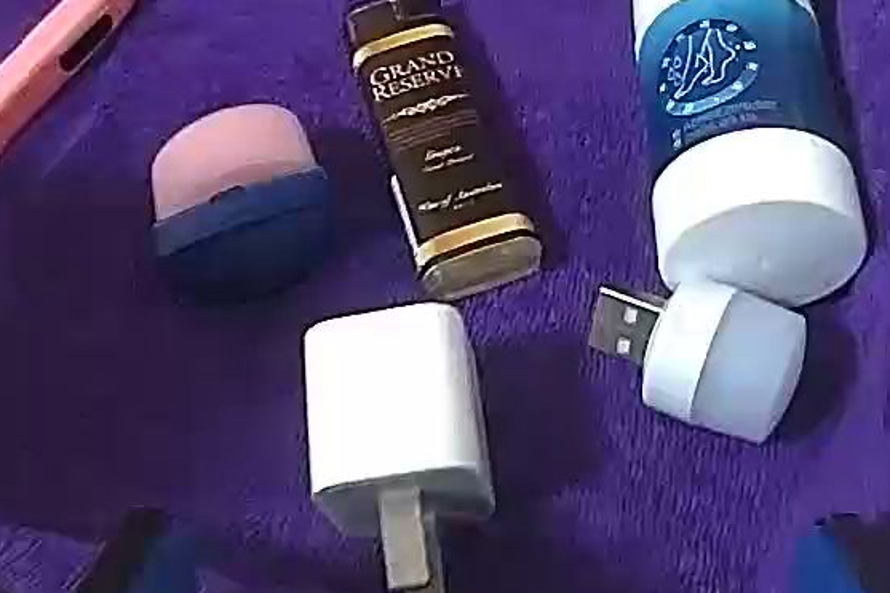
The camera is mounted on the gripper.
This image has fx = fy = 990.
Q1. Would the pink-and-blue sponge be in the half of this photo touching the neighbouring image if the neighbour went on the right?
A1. No

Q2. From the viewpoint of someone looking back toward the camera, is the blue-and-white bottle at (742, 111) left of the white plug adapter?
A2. Yes

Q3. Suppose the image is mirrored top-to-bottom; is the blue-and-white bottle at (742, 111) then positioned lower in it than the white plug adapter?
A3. Yes

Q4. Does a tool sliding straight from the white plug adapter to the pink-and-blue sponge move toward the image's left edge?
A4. Yes

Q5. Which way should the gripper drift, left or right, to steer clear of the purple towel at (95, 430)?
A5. Right

